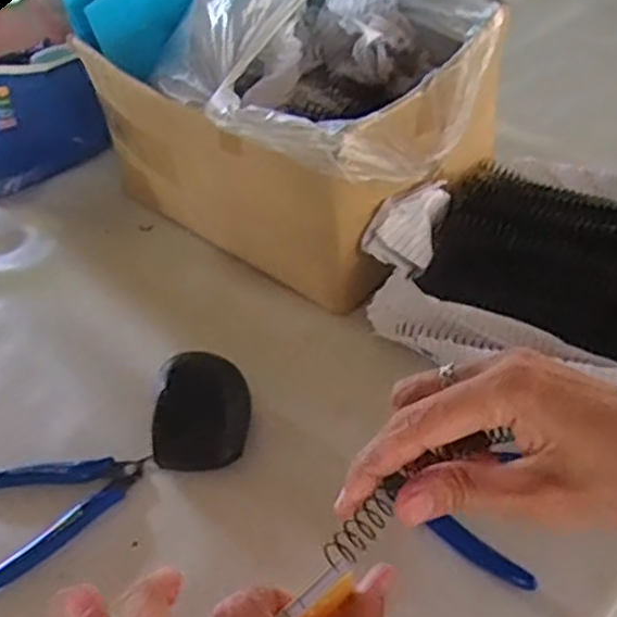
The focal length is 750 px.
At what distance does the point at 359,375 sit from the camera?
52.2cm

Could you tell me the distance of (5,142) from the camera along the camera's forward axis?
689 mm

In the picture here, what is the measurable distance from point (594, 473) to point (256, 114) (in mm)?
314

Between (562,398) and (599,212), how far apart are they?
0.325 metres

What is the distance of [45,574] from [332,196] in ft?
0.961

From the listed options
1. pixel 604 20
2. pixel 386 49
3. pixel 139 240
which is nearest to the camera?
pixel 386 49

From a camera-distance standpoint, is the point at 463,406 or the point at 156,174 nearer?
the point at 463,406

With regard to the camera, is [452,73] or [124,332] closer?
[452,73]

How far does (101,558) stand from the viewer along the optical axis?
45.4cm

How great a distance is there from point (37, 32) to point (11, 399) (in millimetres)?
451

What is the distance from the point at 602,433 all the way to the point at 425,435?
6.4cm

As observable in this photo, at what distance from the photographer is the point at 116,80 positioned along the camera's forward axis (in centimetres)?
56.1

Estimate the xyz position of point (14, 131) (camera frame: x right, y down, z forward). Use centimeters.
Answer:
(-26.6, -16.0, 68.4)

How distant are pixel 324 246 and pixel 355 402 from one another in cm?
11.2

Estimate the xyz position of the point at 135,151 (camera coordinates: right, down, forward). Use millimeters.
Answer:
(-144, -130, 625)

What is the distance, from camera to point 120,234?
67.2 centimetres

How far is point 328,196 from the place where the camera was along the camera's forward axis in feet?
1.638

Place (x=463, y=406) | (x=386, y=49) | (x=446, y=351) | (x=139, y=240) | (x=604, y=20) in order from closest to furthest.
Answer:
(x=463, y=406)
(x=446, y=351)
(x=386, y=49)
(x=139, y=240)
(x=604, y=20)

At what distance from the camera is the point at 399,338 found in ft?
1.687

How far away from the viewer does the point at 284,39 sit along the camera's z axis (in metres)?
0.590

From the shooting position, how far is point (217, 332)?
578 millimetres

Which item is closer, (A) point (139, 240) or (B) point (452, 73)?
(B) point (452, 73)

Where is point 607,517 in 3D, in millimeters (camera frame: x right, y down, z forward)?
(107, 75, 269)
